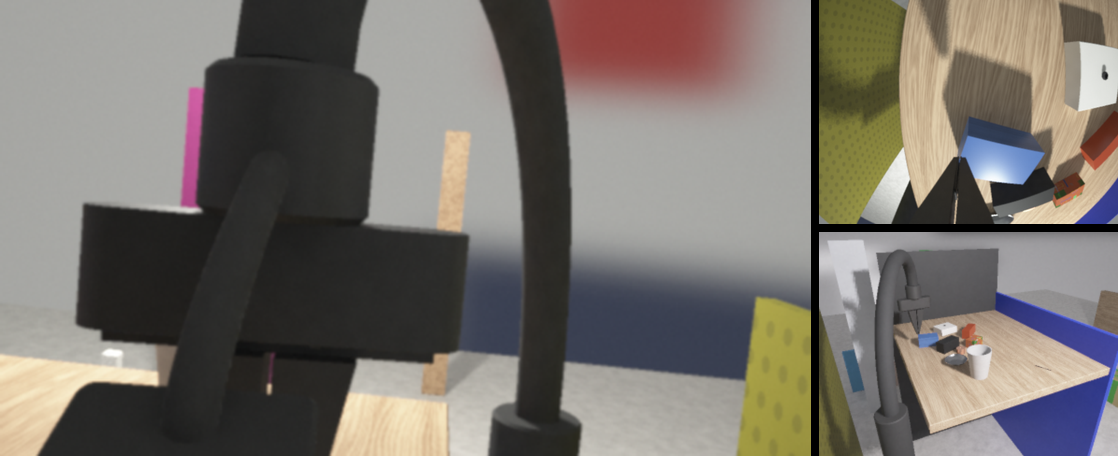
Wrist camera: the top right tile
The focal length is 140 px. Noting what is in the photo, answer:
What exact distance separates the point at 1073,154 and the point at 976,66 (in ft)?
0.745

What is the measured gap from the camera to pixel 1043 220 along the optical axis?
0.295m

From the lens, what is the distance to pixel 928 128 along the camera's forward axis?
0.572 feet

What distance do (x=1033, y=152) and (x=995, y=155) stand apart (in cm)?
4.2

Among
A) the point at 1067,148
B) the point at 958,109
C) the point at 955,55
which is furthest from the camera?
the point at 1067,148

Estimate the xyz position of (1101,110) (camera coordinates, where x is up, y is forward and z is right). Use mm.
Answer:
(0, 157, 232)

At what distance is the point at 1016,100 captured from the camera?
157mm

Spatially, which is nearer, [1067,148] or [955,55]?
[955,55]

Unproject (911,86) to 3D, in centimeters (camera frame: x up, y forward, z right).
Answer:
(3.0, 15.4, -6.9)

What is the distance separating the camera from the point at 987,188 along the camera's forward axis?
216mm

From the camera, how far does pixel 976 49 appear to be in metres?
0.137

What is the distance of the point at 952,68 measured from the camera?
0.146 m

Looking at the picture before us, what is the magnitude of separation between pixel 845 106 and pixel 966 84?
1.504ft

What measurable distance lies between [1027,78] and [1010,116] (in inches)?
2.07

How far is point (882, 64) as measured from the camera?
0.520 meters

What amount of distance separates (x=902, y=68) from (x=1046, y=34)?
178 mm

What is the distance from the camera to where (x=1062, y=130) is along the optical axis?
0.562 feet

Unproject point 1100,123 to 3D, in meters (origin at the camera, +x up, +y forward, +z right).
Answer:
(-0.024, 0.166, 0.243)

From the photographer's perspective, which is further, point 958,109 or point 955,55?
point 958,109

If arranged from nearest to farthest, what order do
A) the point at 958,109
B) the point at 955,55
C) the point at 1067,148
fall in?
the point at 955,55 → the point at 958,109 → the point at 1067,148

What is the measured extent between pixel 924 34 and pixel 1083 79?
0.621 feet

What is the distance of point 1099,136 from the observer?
0.160 meters
